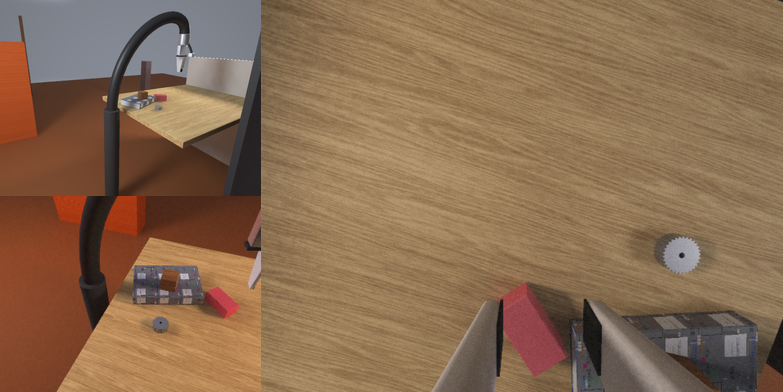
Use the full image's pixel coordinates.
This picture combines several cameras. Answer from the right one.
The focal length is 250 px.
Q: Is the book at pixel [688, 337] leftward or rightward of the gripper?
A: Right.
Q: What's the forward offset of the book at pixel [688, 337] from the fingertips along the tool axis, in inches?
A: Approximately 7.1 in.
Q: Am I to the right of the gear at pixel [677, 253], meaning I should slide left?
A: No.
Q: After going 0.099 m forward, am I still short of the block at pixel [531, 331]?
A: Yes.
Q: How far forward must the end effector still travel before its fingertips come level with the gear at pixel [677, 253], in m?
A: Approximately 0.192 m.
